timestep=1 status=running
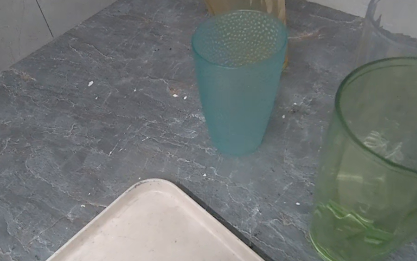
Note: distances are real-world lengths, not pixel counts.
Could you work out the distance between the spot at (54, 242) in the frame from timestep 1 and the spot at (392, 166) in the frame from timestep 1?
About 11.3 in
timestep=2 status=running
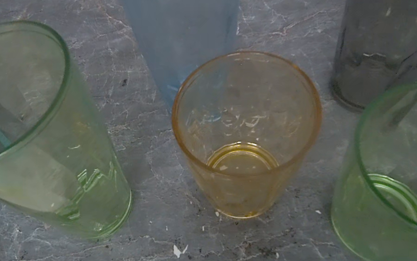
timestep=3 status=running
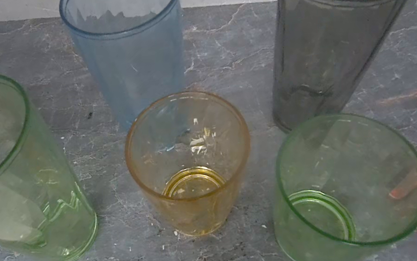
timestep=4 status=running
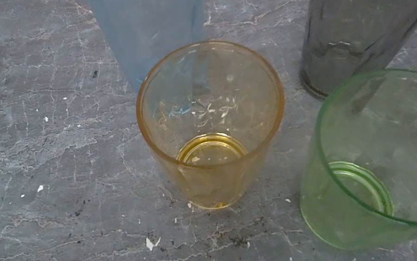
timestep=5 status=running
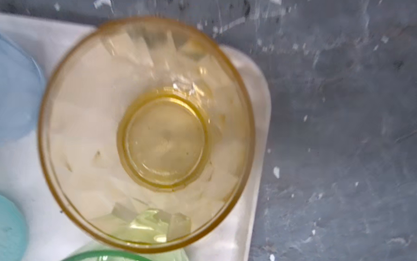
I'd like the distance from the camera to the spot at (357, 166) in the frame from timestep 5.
About 8.5 in
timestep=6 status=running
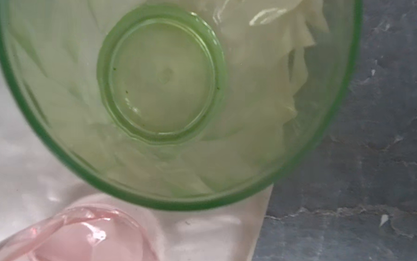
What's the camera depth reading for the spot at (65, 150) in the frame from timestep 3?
About 12.7 in
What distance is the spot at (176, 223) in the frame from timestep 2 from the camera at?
About 9.5 in
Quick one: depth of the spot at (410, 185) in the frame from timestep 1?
About 6.0 in
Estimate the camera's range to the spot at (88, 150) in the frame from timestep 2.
About 6.5 in
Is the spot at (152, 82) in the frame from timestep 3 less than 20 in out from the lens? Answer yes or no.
Yes
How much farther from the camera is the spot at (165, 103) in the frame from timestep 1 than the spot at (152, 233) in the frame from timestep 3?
5.6 in
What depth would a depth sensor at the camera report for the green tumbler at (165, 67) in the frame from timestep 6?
About 6.5 in
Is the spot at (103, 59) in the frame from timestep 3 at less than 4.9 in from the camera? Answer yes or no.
No
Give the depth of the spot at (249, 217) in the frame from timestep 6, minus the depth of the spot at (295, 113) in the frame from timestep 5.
-1.8 in
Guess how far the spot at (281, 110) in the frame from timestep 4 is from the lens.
About 6.8 in
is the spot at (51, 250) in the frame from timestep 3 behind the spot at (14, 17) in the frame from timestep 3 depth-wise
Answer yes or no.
No
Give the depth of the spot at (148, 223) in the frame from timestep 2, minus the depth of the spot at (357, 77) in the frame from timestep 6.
2.1 in
